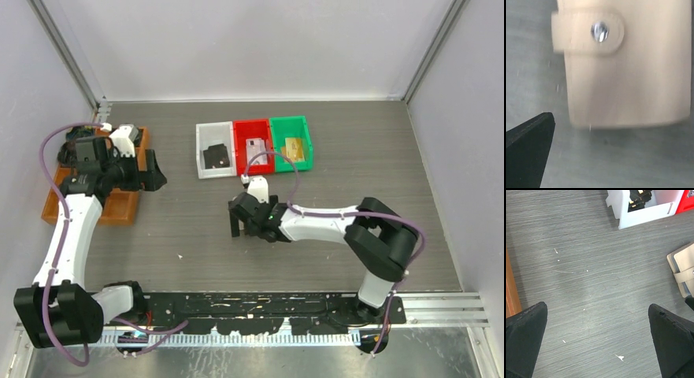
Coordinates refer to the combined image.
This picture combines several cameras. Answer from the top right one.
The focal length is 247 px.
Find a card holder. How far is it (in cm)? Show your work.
Position in the image: (633, 75)
Edge pixels: (553, 39), (691, 39)
Span in pixels = 691 - 553 = 138 px
True span ~ 7.6 cm
Distance = focal length * true span / span in pixels = 247 * 7.6 / 138 = 13.6 cm
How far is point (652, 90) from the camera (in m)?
0.134
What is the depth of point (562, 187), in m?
0.180
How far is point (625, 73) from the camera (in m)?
0.133
